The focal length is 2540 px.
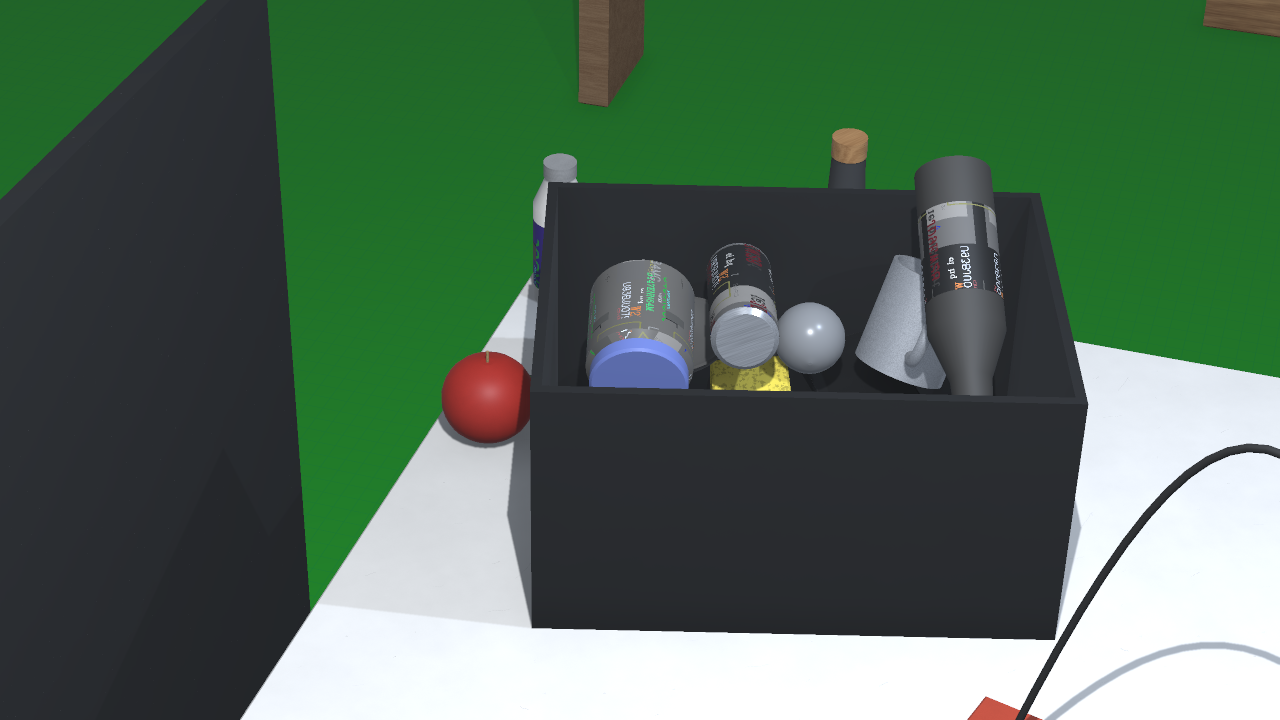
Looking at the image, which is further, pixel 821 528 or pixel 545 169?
pixel 545 169

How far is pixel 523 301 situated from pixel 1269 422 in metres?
0.672

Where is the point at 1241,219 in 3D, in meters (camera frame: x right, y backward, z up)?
(1.012, -4.278, 0.236)

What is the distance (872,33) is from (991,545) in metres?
3.038

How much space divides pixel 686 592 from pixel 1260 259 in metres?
2.480

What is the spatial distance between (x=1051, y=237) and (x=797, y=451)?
2454mm

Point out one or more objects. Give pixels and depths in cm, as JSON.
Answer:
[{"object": "jar", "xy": [641, 327], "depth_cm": 193.1}, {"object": "ball", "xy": [810, 338], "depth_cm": 199.7}]

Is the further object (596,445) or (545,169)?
(545,169)

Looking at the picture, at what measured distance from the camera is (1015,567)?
74.95 inches

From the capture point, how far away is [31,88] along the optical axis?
4588 mm

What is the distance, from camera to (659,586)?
1.919 m

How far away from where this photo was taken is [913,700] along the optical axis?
1883 mm

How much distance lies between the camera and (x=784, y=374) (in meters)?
2.029

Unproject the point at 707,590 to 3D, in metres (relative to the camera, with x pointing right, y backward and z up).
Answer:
(0.051, -1.920, -0.174)

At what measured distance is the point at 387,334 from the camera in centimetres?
394.2

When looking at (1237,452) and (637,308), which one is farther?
(637,308)

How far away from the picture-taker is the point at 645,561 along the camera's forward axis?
1.906 metres

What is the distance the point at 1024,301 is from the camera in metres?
2.084
